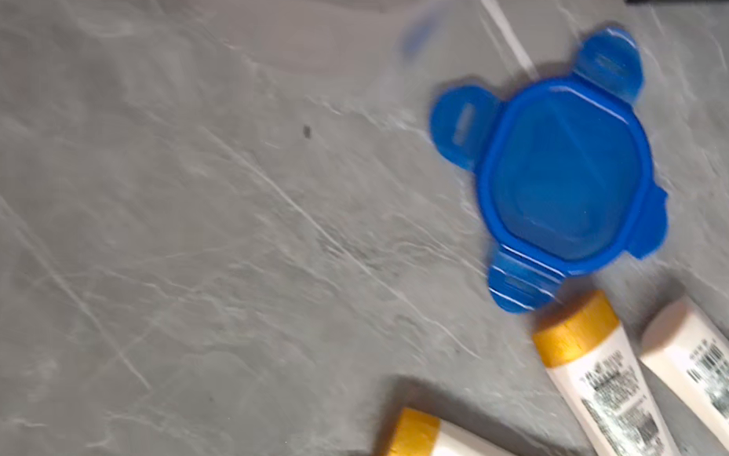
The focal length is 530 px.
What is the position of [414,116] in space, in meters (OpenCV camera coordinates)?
(0.025, -0.046, 0.247)

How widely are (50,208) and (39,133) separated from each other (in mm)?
27

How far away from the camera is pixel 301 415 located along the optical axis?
0.840 ft

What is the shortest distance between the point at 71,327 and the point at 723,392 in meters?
0.30

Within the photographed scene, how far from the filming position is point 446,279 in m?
0.25

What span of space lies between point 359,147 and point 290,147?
0.03 metres

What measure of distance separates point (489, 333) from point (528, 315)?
2.2 centimetres

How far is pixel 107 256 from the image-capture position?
9.98 inches

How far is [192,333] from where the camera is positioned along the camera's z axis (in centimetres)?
25.5

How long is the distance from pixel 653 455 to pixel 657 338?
5.5 cm

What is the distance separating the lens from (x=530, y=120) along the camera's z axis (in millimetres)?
238

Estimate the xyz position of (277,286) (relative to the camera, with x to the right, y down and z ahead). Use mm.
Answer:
(-36, 26, 253)

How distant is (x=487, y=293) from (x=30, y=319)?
19.5 cm

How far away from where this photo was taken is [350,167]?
0.25 m

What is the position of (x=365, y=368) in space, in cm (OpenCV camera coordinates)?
(0.2, 6.4, 25.4)

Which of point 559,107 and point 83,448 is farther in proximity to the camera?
point 83,448

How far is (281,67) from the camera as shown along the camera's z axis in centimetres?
24.7

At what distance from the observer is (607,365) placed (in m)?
0.23

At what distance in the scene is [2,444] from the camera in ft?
0.85
